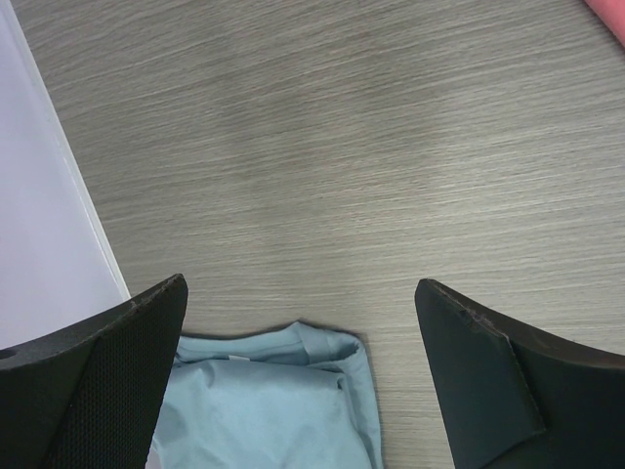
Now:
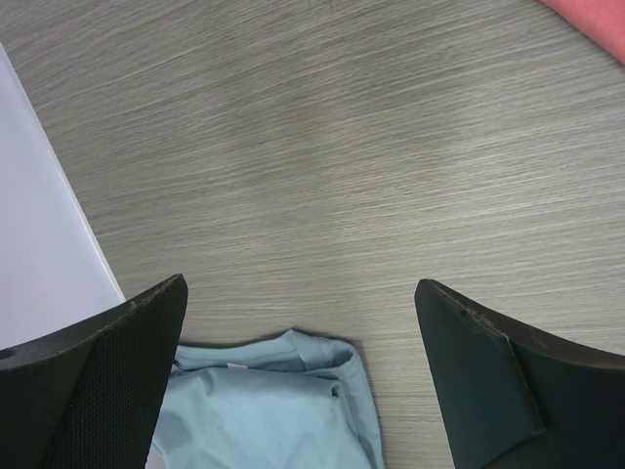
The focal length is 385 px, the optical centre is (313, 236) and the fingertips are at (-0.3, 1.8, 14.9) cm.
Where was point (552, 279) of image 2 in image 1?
[557, 275]
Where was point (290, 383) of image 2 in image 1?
[294, 375]
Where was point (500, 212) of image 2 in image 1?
[511, 208]
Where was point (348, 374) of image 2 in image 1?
[352, 368]
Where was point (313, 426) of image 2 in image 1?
[315, 419]
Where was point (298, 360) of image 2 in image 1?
[302, 352]
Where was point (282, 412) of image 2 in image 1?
[284, 405]
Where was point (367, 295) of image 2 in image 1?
[376, 288]
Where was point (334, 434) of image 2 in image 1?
[336, 428]
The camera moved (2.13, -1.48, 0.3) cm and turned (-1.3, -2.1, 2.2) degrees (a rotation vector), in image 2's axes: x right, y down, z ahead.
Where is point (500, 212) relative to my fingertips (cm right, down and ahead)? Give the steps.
Same point in image 1: (511, 208)
Lens distortion: small
With the camera's turn undone = (511, 208) rotated by (1.3, 2.1, -2.2) degrees = (528, 191)
Shift in x = 528 - 500 = 28 px
Pixels from centre = 528 - 313 = 215 px
Depth = (focal length × move right - pixels from centre × move ahead) / shift = (385 × 2.13 - 215 × 0.3) / 28 = (820.05 - 64.5) / 28 = 755.55 / 28 = 27.0 cm
Right of the camera = (x - centre x) × depth / focal length = (500 - 313) × 27.0 / 385 = 13.1 cm
Down from the camera = (y - centre y) × depth / focal length = (212 - 236) × 27.0 / 385 = -1.7 cm
From the fingertips = (right, down, depth) - fingertips = (13.1, -1.7, 27.0) - (-0.3, 1.8, 14.9) = (13.4, -3.5, 12.1) cm
Between the fingers? no
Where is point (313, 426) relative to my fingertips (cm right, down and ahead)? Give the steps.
Same point in image 1: (315, 419)
Lens distortion: small
With the camera's turn undone = (315, 419) rotated by (1.3, 2.1, -2.2) degrees = (336, 408)
Shift in x = 336 - 313 = 23 px
Pixels from centre = 336 - 313 = 23 px
Depth = (focal length × move right - pixels from centre × move ahead) / shift = (385 × 2.13 - 23 × 0.3) / 23 = (820.05 - 6.9) / 23 = 813.15 / 23 = 35.4 cm
Right of the camera ≈ 0.1 cm
Down from the camera ≈ 17.6 cm
From the fingertips = (right, down, depth) - fingertips = (0.1, 17.6, 35.4) - (-0.3, 1.8, 14.9) = (0.4, 15.8, 20.5) cm
Between the fingers? no
